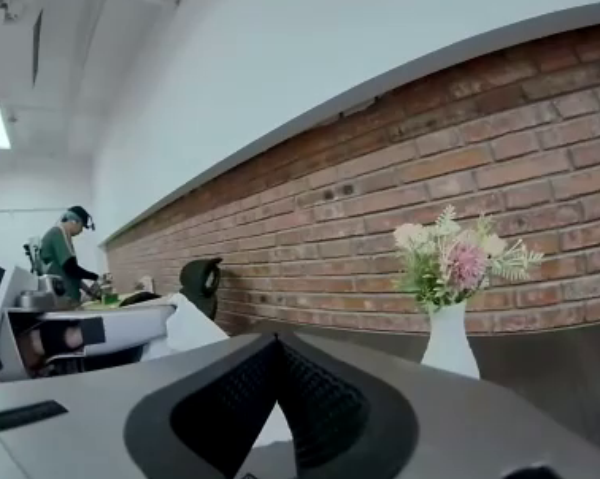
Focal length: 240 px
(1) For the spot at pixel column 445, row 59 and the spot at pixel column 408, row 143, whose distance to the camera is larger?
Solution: The spot at pixel column 408, row 143.
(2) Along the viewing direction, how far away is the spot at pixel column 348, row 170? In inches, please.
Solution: 28.0 inches.
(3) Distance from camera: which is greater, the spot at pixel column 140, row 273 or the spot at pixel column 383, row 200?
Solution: The spot at pixel column 140, row 273.
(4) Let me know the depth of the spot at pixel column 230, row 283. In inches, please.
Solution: 44.9 inches.
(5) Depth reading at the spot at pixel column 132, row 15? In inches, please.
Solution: 47.0 inches.
